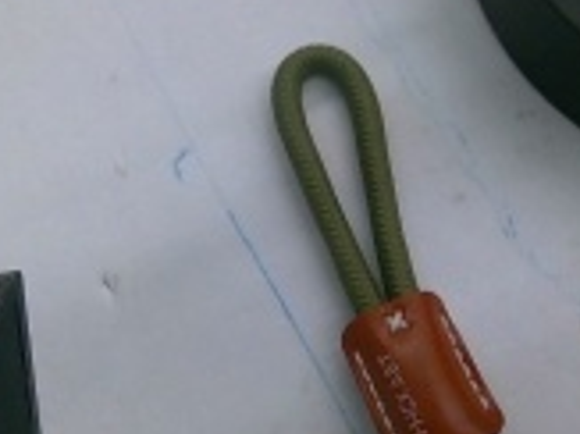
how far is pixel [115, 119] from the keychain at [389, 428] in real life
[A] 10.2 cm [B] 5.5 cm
A
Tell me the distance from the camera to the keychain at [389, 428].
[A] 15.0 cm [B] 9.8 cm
A
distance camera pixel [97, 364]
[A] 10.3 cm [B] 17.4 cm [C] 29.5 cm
B
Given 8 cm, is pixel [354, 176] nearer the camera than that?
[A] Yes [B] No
B
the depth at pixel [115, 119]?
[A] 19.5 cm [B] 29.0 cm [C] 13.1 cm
A
